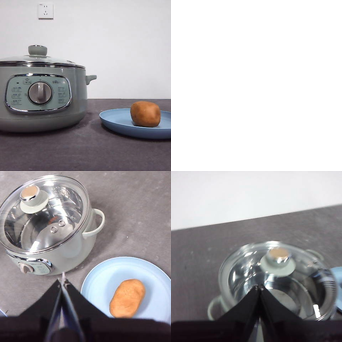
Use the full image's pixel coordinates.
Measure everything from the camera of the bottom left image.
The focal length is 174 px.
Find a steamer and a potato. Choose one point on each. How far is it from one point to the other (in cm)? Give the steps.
Steamer: pixel (67, 250), depth ≈ 37.6 cm
Potato: pixel (127, 298), depth ≈ 34.1 cm
Offset across the image ≈ 14.9 cm
Depth offset = 37.6 - 34.1 = 3.5 cm
Straight-line distance = √(offset across the image² + depth offset²) = √(14.9² + 3.5²) = 15.3 cm
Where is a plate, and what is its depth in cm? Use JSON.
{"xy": [164, 292], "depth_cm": 37.5}
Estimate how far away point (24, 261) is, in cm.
39.0
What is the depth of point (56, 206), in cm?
50.6
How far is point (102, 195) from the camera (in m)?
0.572
